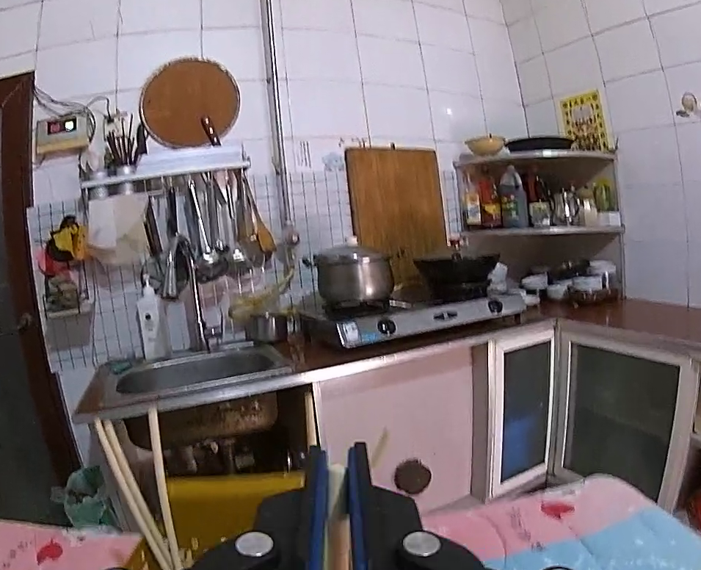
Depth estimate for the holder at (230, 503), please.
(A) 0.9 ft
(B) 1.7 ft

A

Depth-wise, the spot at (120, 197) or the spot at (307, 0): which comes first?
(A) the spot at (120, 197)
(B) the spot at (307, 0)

A

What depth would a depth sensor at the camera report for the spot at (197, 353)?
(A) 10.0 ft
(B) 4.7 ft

B

